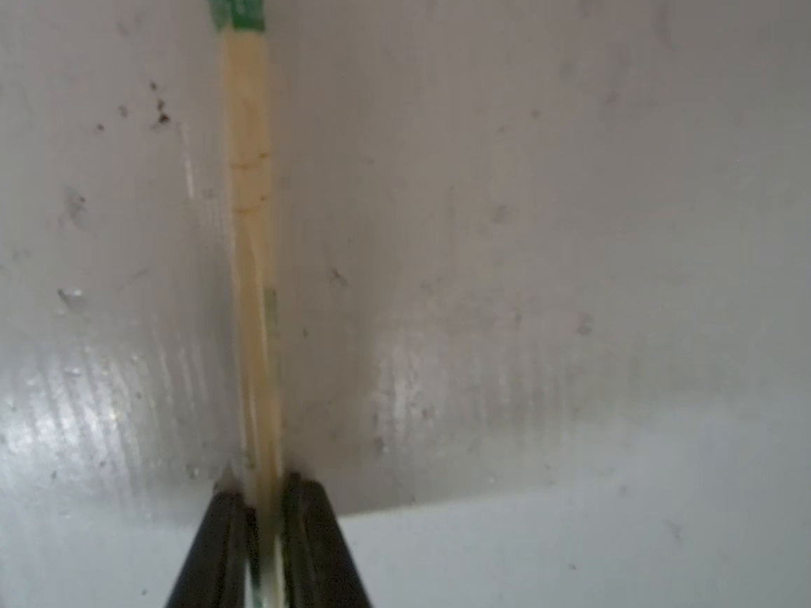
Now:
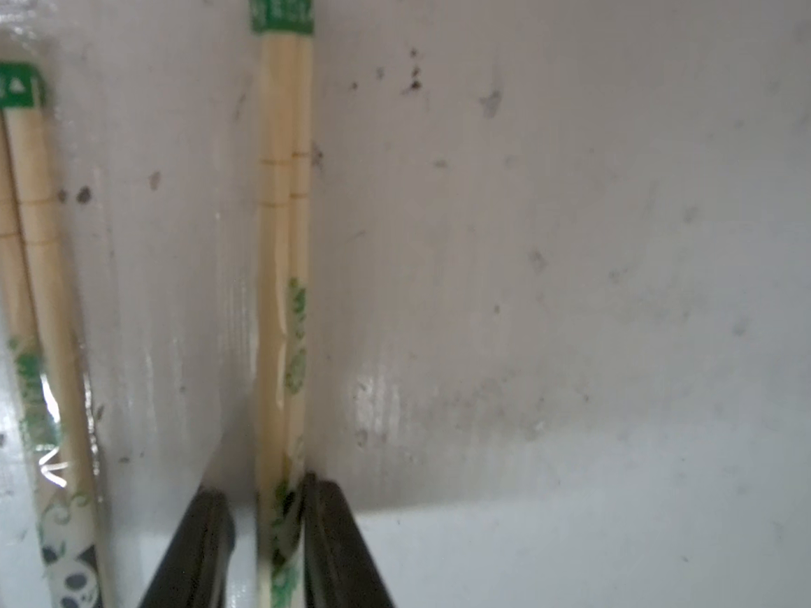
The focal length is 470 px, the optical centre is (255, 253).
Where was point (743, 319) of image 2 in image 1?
[597, 316]
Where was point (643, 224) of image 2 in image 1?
[455, 228]
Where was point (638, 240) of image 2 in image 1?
[452, 245]
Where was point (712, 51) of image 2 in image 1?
[498, 33]
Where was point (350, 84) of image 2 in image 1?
[99, 125]
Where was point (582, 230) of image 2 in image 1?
[386, 242]
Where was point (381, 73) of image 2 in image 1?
[128, 109]
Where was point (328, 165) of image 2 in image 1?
[95, 207]
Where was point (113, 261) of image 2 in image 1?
out of view
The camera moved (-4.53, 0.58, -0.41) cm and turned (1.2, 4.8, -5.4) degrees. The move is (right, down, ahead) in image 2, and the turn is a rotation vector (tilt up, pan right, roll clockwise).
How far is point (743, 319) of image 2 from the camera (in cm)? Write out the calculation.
Same point in image 1: (597, 316)
Lens distortion: small
With the camera's turn undone = (597, 316) rotated by (-1.2, -4.8, 5.4) degrees = (534, 351)
Disparity in x = 534 - 743 = -209 px
Pixels from centre = 534 - 255 = 279 px
Depth = (focal length * move right - pixels from centre * move ahead) / disparity = (470 * (-4.53) - 279 * (-0.41)) / (-209) = (-2129.1 - (-114.39)) / (-209) = -2014.71 / (-209) = 9.6 cm
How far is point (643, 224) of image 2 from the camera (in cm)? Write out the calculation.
Same point in image 1: (455, 228)
Lens distortion: small
With the camera's turn undone = (455, 228) rotated by (-1.2, -4.8, 5.4) degrees = (411, 255)
Disparity in x = 411 - 643 = -232 px
Pixels from centre = 411 - 255 = 156 px
Depth = (focal length * move right - pixels from centre * move ahead) / disparity = (470 * (-4.53) - 156 * (-0.41)) / (-232) = (-2129.1 - (-63.96)) / (-232) = -2065.14 / (-232) = 8.9 cm
